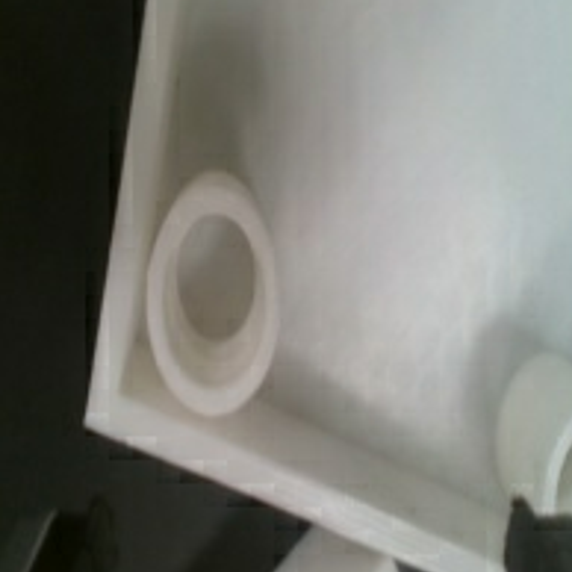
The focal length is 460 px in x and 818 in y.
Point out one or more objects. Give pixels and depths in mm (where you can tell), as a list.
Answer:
- round ring (210,296)
- panel (358,231): 145 mm

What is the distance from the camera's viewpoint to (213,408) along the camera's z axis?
4.70 inches

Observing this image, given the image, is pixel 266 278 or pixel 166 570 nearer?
pixel 266 278

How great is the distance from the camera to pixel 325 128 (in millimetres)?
139

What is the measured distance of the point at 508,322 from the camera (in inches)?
6.15

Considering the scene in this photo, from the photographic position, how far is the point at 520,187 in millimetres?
150

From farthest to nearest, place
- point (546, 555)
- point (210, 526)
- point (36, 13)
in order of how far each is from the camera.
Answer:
point (210, 526)
point (36, 13)
point (546, 555)

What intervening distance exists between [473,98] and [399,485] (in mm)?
71

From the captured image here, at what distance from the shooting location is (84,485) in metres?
0.144

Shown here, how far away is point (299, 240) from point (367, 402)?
0.126ft

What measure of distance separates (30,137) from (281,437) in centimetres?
8.5

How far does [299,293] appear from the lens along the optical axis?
145 millimetres

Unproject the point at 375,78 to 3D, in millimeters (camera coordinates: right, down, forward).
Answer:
(27, -35, 139)

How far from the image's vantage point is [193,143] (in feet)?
0.441

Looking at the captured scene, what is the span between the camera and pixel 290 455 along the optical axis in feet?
0.440

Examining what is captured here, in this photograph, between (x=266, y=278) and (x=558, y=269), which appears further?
(x=558, y=269)

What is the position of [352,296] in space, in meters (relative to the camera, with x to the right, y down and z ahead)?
(0.021, 0.002, 0.147)

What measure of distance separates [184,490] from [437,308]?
88mm
